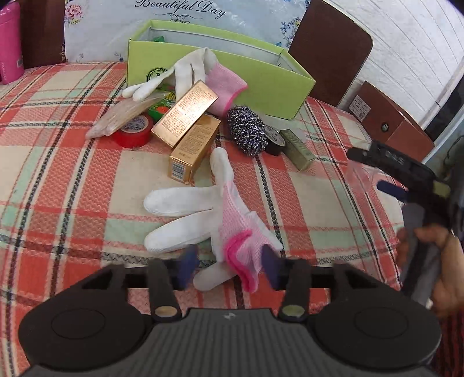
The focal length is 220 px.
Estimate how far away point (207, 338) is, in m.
0.049
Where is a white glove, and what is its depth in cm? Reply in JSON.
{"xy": [200, 209], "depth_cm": 19.0}
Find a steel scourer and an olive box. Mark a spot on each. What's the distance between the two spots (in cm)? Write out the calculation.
Steel scourer: at (246, 130), depth ≈ 24.7 cm
Olive box: at (298, 149), depth ≈ 27.5 cm
Gap across the image ≈ 7.4 cm
Depth gap = 27.5 - 24.7 = 2.8 cm
Straight-line distance = √(gap across the image² + depth gap²) = √(7.4² + 2.8²) = 7.9 cm
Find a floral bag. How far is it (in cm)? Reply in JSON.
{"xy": [180, 17], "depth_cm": 29.5}
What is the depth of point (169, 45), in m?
0.215
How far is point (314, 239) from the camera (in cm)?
22.4
